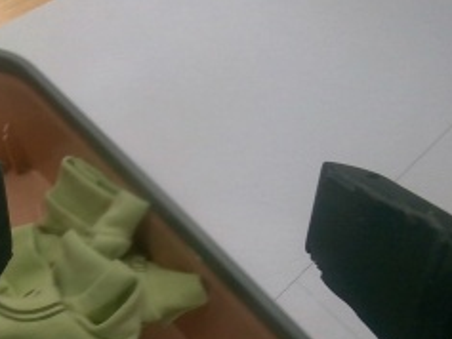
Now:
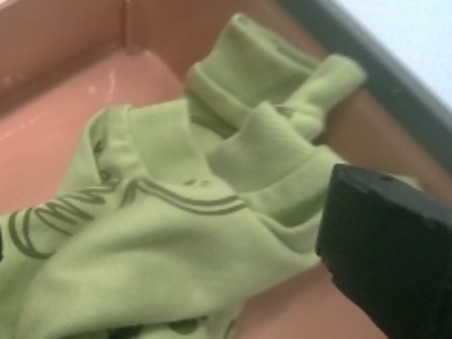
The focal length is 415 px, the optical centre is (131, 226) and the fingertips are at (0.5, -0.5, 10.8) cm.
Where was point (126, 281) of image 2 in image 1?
out of view
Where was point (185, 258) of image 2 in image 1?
out of view
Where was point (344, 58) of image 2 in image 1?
[128, 192]
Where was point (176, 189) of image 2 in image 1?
[9, 302]
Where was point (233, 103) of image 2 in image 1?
[74, 220]
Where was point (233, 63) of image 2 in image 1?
[69, 192]
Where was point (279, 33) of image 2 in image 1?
[97, 169]
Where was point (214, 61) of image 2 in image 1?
[58, 190]
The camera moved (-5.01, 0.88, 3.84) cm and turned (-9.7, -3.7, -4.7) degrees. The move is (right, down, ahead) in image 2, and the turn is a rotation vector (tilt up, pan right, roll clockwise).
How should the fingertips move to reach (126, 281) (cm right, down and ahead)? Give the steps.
In image 1: out of view, so can't triangulate
Estimated depth: about 11.4 cm
Right of the camera = (x - centre x) * depth / focal length = (126 - 131) * 11.4 / 415 = -0.1 cm
Down from the camera = (y - centre y) * depth / focal length = (281 - 226) * 11.4 / 415 = 1.5 cm
From the fingertips = (right, down, depth) - fingertips = (-0.1, 1.5, 11.4) - (0.5, -0.5, 10.8) = (-0.6, 2.0, 0.6) cm
If I closed now, would that point be between the fingertips? no
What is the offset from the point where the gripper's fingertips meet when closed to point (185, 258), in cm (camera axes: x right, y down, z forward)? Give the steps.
In image 1: out of view, so can't triangulate
Estimated depth: about 12.1 cm
Right of the camera = (x - centre x) * depth / focal length = (185 - 131) * 12.1 / 415 = 1.6 cm
Down from the camera = (y - centre y) * depth / focal length = (258 - 226) * 12.1 / 415 = 0.9 cm
From the fingertips = (right, down, depth) - fingertips = (1.6, 0.9, 12.1) - (0.5, -0.5, 10.8) = (1.1, 1.4, 1.3) cm
If I closed now, would that point be between the fingertips? maybe
